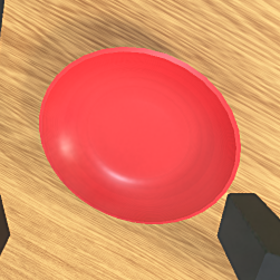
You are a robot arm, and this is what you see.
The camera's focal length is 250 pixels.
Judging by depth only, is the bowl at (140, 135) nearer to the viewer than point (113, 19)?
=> No.
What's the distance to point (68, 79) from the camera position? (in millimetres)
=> 194 millimetres.
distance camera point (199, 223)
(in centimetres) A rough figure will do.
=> 27 centimetres.
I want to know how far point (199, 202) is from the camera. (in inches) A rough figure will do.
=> 9 inches.
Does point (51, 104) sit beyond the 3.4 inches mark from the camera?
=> Yes.
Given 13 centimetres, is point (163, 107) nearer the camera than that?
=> No.
